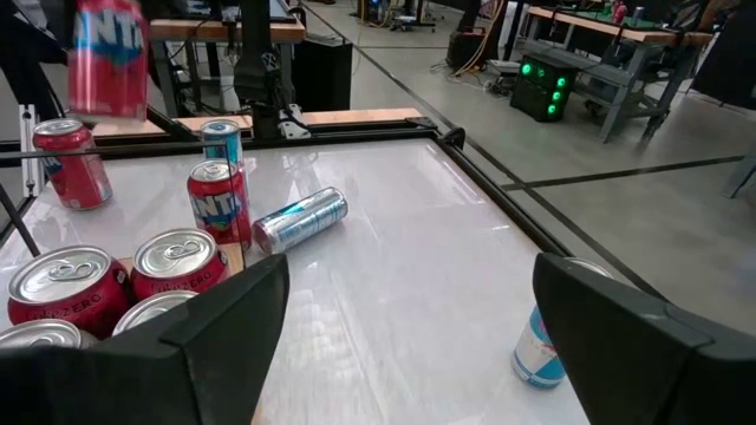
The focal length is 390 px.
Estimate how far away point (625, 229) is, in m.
2.299
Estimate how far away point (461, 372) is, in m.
0.400
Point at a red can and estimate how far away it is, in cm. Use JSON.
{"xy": [69, 287], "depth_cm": 24.1}
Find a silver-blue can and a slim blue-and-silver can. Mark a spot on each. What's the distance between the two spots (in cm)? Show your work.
Silver-blue can: pixel (305, 217), depth ≈ 51.9 cm
Slim blue-and-silver can: pixel (536, 365), depth ≈ 37.4 cm
Gap in the image plane ≈ 29.0 cm
Depth gap = 51.9 − 37.4 = 14.5 cm
Total distance = √(gap in the image plane² + depth gap²) = √(29.0² + 14.5²) = 32.4 cm
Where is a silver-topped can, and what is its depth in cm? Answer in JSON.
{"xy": [180, 259], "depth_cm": 26.9}
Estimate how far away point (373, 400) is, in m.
0.367
